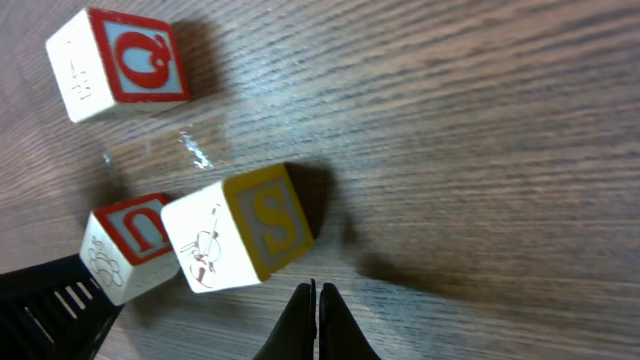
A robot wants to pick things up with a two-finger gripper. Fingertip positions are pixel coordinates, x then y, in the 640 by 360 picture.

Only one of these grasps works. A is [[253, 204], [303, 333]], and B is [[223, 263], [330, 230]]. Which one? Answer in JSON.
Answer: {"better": "B", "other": "finger_hits_object"}

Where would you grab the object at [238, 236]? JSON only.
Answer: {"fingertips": [[230, 142], [291, 286]]}

